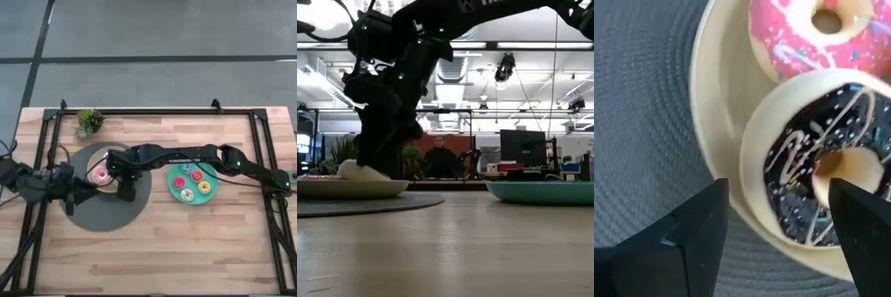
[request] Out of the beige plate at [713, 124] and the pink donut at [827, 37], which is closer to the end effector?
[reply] beige plate
